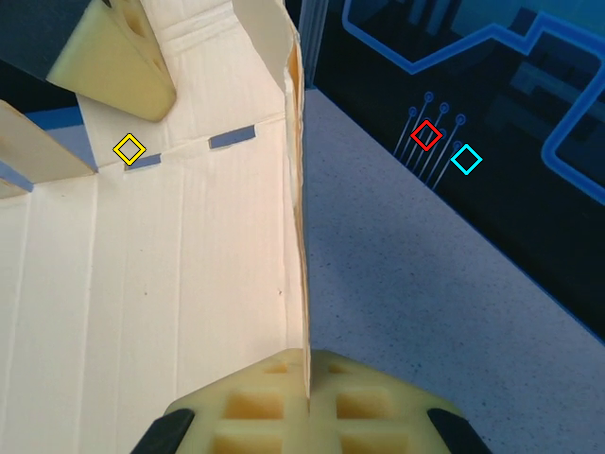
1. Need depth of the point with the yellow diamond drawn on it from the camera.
Somewhere near 15.3 cm.
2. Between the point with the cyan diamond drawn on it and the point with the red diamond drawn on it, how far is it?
That's roughly 8.9 cm.
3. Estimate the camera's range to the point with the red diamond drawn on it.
That's 66.6 cm.
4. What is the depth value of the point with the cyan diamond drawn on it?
Around 61.3 cm.
